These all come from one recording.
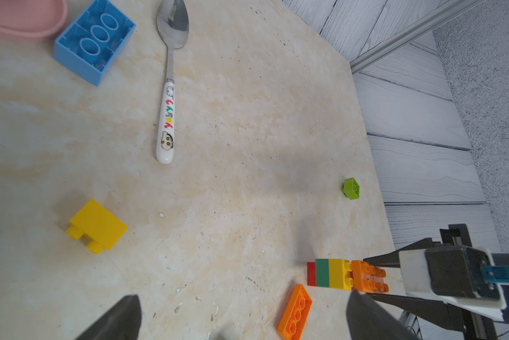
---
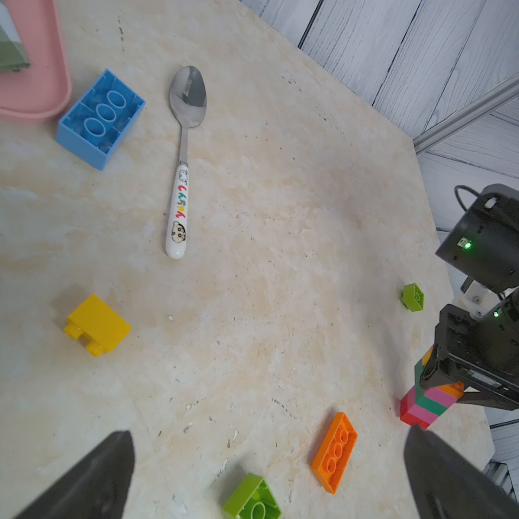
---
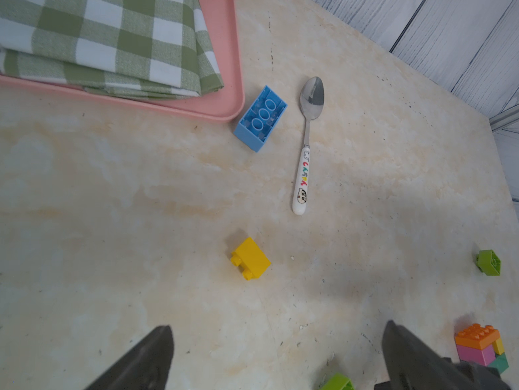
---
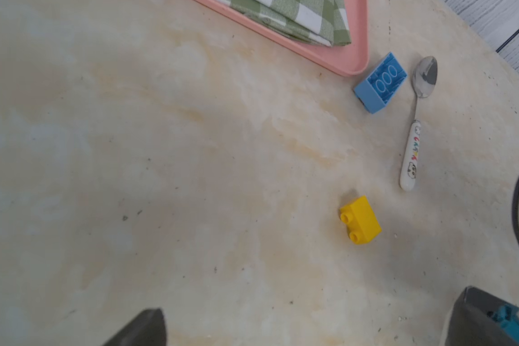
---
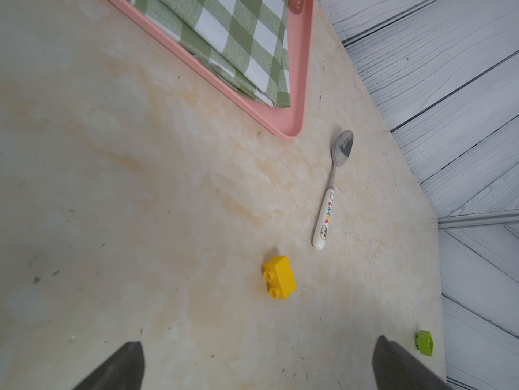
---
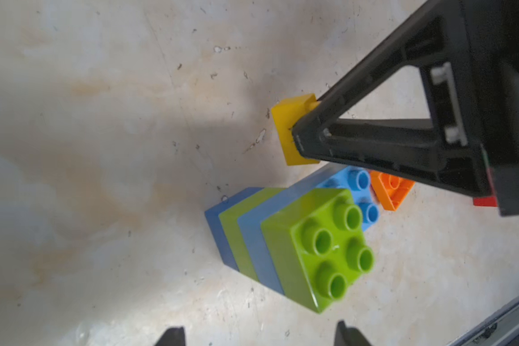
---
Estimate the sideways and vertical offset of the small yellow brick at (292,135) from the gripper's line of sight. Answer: right by 19 millimeters, then up by 35 millimeters
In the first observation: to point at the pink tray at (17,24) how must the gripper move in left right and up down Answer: left by 157 millimeters, then up by 107 millimeters
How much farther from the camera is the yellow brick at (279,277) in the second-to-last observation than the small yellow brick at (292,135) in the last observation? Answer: 74 millimeters
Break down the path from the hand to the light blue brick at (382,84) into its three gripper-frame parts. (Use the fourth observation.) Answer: right by 83 millimeters, then up by 3 millimeters, then forward by 237 millimeters
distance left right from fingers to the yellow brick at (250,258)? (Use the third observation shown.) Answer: left by 21 millimeters
